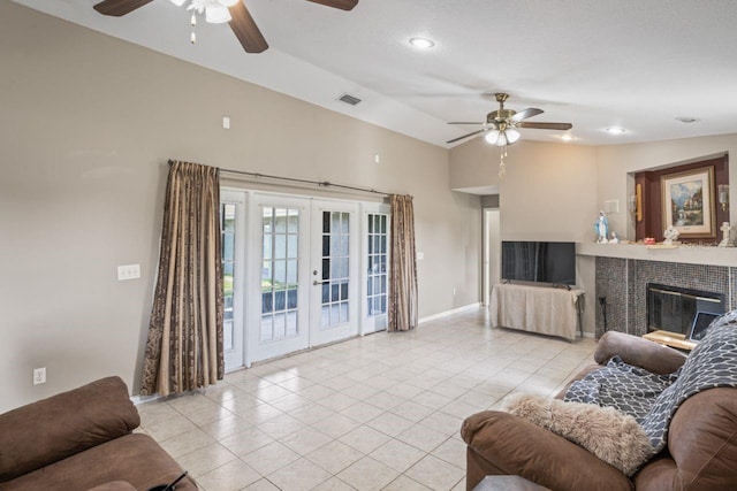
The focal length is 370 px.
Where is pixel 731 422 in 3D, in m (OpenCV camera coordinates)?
(1.09, 0.53, 1.12)

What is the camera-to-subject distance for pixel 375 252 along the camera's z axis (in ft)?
19.8

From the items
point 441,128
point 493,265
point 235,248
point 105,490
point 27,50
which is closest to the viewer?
point 105,490

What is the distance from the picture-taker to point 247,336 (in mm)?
4324

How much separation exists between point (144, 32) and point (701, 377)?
14.6 feet

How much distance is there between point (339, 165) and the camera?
530 cm

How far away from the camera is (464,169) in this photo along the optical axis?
23.3 ft

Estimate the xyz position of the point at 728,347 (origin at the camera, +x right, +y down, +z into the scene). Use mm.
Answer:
(1404, 400, 1452)

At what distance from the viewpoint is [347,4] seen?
1979 millimetres

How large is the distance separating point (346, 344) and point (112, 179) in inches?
136

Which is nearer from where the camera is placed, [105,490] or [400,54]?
[105,490]

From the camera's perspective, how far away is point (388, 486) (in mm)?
2279

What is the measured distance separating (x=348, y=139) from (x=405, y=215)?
1554mm

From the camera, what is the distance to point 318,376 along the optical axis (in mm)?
4113

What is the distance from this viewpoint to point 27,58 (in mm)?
2887

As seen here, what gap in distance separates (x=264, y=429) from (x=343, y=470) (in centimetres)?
85

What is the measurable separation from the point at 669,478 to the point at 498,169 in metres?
5.95

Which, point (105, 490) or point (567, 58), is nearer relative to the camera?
point (105, 490)

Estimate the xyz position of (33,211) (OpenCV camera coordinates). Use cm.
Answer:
(-262, -27, 292)

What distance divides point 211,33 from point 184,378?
3.25 m

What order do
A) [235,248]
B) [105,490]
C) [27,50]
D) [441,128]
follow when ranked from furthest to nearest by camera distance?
1. [441,128]
2. [235,248]
3. [27,50]
4. [105,490]

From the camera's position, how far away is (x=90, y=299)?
3189mm

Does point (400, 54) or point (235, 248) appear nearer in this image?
point (400, 54)
